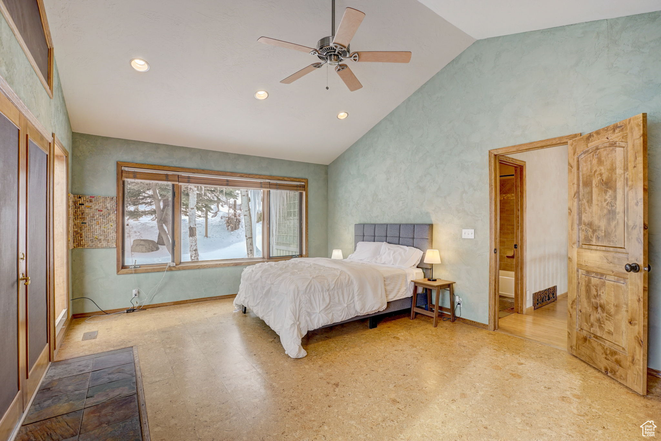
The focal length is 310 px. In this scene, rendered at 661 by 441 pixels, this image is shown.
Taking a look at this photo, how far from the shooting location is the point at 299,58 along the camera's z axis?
3.43 meters

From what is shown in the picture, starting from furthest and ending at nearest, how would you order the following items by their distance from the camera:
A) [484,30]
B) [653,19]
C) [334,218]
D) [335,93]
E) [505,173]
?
[334,218] > [505,173] > [335,93] > [484,30] > [653,19]

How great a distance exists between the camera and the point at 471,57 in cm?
379

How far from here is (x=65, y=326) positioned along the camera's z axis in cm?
363

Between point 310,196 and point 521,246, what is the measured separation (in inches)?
147

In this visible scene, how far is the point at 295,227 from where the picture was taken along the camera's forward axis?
20.4ft

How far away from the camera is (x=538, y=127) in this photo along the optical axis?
324cm

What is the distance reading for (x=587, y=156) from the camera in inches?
107

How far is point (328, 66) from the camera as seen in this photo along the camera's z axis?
354cm

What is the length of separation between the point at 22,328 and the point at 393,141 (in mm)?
4612

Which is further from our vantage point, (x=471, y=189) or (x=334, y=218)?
(x=334, y=218)

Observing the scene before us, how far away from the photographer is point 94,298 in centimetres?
430

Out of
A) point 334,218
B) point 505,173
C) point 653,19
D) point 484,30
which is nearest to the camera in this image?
point 653,19

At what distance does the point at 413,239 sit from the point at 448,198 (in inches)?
30.2

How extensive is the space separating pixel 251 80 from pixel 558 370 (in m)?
4.24

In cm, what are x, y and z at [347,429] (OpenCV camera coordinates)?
(10, 129, 192)

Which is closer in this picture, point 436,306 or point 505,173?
point 436,306

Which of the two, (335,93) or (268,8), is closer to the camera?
(268,8)

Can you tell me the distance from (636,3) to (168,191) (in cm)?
571

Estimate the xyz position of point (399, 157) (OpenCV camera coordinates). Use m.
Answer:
(1.07, -0.97, 4.79)

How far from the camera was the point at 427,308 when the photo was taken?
13.9 feet

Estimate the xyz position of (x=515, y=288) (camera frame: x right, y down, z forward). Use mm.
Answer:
(2642, 973, 4418)

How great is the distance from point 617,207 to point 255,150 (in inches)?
187
